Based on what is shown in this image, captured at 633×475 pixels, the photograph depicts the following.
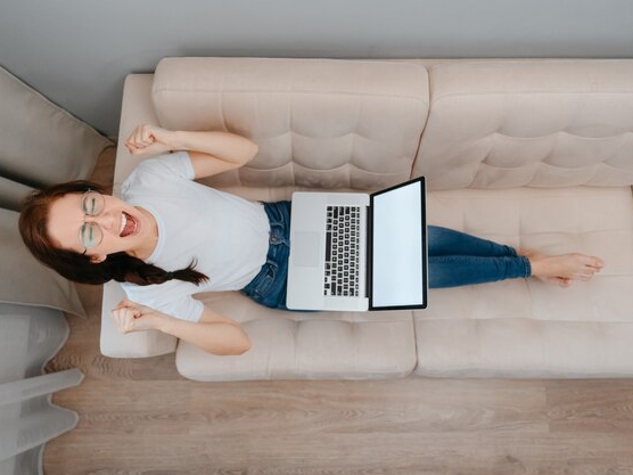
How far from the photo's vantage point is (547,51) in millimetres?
1518

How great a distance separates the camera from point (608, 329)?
1556mm

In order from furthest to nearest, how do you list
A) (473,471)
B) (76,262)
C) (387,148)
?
(473,471) > (387,148) > (76,262)

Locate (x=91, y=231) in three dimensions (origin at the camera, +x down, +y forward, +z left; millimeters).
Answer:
(-13, 1079, 511)

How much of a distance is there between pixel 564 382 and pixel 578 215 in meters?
0.68

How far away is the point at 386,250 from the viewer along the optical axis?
4.77 ft

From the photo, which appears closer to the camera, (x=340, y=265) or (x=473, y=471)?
(x=340, y=265)

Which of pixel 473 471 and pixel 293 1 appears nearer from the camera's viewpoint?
pixel 293 1

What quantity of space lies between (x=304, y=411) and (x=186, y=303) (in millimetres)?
803

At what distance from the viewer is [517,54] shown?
1.53 meters

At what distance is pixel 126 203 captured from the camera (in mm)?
1218

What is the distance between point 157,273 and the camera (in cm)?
126

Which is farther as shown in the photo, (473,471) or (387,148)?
(473,471)

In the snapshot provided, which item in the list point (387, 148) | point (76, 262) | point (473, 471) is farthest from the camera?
point (473, 471)

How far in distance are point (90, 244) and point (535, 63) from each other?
127 centimetres

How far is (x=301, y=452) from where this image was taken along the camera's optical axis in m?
1.86

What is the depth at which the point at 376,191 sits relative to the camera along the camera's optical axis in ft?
5.13

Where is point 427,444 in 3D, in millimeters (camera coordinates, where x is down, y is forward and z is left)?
(801, 1865, -428)

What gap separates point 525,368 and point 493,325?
158mm

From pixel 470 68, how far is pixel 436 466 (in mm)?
1439

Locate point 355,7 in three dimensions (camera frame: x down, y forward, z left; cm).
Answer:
(-63, 131, -11)

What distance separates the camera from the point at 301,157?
4.94 feet

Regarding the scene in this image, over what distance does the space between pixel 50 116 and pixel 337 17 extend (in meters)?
1.06
